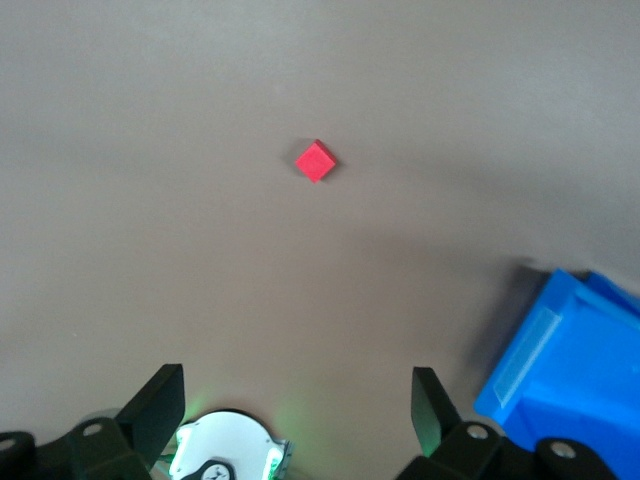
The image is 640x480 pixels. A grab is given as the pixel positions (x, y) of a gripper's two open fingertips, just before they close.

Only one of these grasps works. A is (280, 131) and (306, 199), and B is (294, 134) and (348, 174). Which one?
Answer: B

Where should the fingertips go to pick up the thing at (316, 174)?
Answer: [[299, 175], [333, 144]]

